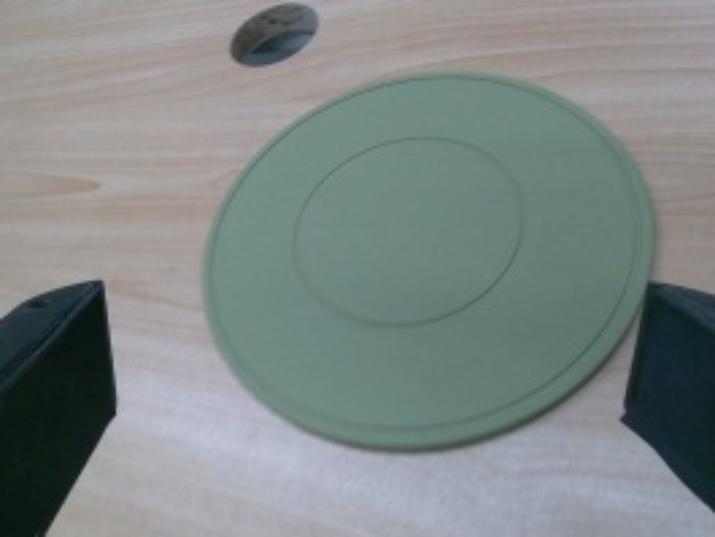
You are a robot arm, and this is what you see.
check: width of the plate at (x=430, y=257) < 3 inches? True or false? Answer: False
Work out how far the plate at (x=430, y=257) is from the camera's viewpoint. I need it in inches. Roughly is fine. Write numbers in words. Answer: Eight inches
